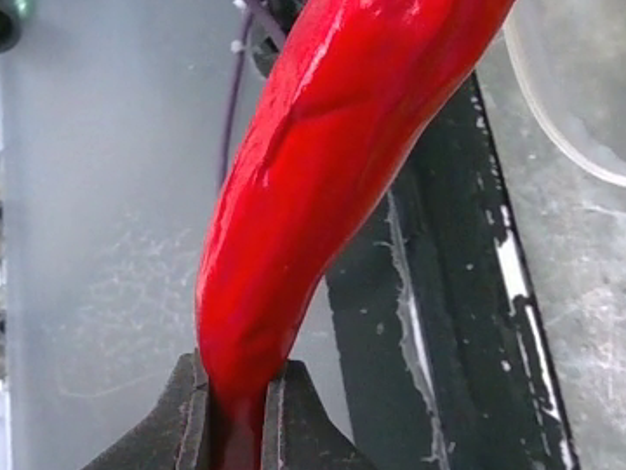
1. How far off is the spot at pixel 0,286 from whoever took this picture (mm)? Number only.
722
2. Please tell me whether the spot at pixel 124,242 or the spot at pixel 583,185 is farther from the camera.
spot at pixel 124,242
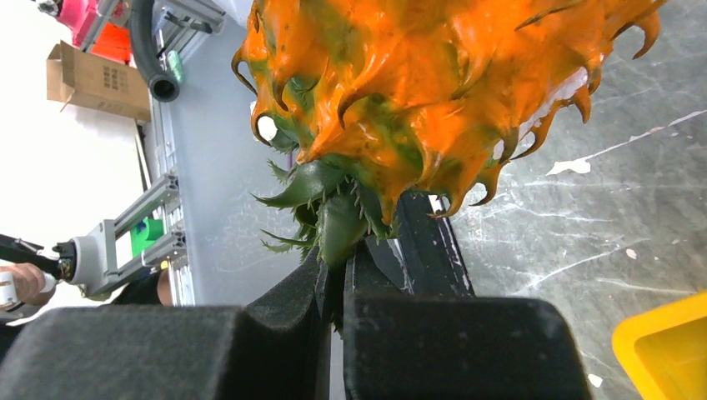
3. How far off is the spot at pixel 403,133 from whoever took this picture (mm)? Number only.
92
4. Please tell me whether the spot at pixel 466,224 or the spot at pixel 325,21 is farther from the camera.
spot at pixel 466,224
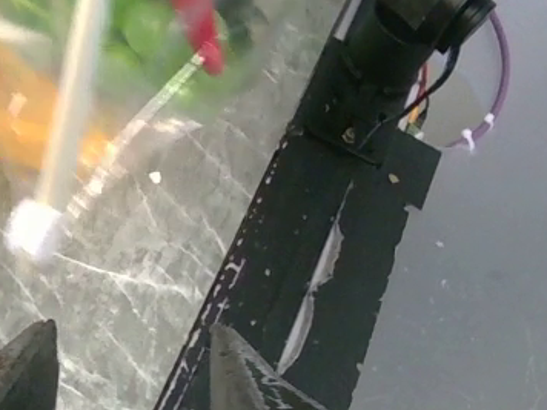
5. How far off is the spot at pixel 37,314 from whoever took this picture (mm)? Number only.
412
